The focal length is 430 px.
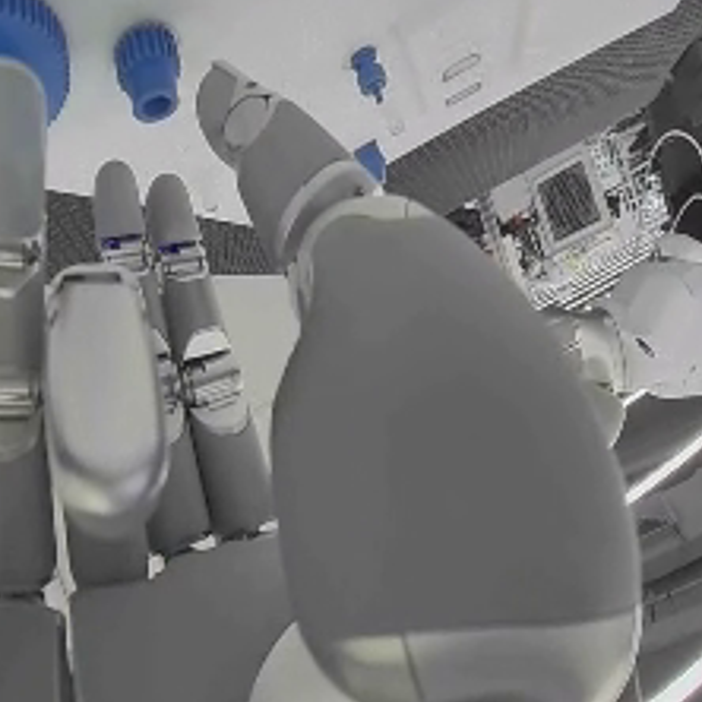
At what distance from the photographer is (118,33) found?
4.30 inches

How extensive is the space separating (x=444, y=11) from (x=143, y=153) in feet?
0.506

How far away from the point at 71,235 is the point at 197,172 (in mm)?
87

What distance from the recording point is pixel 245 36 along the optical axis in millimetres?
140

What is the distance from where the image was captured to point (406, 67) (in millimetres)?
212

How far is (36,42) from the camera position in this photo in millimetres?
85

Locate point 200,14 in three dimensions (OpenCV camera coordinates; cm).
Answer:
(-4.9, -9.1, 12.0)

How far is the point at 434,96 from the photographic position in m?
0.255

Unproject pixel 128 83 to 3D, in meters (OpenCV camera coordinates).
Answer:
(-0.071, -0.069, 0.114)

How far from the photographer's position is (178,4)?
111 mm

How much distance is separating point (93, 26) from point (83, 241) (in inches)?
6.31

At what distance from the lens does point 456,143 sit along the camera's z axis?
1.248 feet

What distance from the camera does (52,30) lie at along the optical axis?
0.087 meters

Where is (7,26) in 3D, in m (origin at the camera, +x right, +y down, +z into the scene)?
(-0.089, -0.067, 0.074)

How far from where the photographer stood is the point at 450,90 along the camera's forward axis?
0.255 meters
